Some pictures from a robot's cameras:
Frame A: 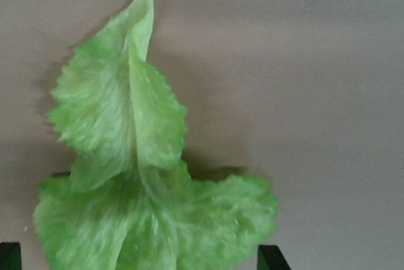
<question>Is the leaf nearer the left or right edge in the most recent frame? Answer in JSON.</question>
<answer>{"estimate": "left"}</answer>
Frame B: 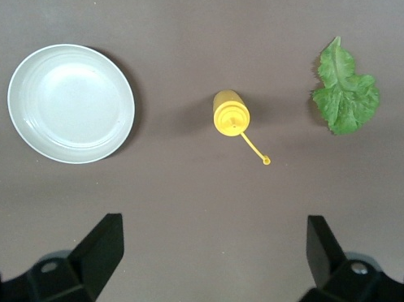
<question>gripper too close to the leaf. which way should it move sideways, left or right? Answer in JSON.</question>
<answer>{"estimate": "left"}</answer>
